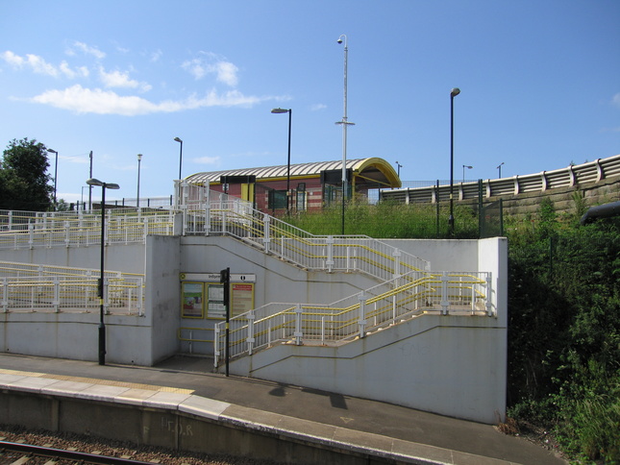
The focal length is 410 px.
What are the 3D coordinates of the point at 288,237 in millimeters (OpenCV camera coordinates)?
(-667, 167, 12781)

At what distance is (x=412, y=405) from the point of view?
998 cm

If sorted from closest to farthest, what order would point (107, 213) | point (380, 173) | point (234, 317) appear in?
point (234, 317) → point (107, 213) → point (380, 173)

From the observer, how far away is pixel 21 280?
1309 cm

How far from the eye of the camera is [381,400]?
10102 millimetres

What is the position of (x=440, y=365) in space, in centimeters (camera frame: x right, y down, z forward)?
(319, 325, 989)

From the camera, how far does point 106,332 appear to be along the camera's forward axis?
1138 cm

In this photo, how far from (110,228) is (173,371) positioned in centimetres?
673

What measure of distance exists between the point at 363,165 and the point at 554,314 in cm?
1416

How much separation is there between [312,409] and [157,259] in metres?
6.06

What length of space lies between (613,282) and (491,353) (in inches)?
158

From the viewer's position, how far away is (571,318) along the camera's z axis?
33.7ft

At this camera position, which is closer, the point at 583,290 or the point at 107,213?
the point at 583,290

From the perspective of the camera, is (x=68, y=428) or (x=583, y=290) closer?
(x=68, y=428)

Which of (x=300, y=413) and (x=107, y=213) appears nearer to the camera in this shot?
(x=300, y=413)

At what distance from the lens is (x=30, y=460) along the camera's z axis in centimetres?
758

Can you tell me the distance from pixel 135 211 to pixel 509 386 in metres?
18.4

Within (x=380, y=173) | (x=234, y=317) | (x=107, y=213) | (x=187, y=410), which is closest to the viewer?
(x=187, y=410)

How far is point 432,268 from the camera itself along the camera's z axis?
12984mm

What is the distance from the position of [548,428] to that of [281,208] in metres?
14.9

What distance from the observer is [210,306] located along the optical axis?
41.5ft

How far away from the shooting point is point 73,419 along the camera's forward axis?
8648mm

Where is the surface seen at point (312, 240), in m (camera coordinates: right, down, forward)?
(0.09, 0.26, 12.69)
